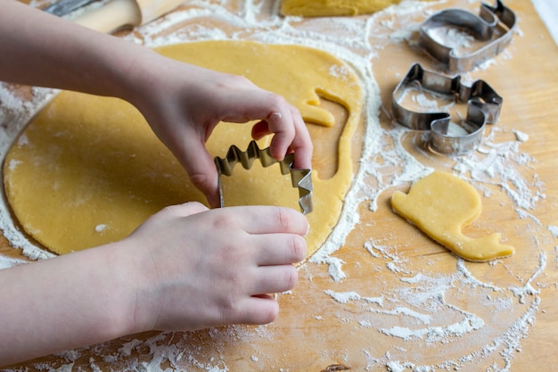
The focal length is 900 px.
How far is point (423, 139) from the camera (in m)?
0.545
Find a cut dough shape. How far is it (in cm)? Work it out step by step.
Location: (448, 215)
Edges: (412, 186), (504, 256)
Apparent size = sqrt((504 - 412)**2 + (256 - 186)**2) = 116 px
Actual size ~ 6.5 cm
Depth = focal length * actual size / apparent size = 900 * 6.5 / 116 = 50.4 cm
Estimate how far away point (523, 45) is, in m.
0.600
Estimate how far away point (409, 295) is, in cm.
47.5
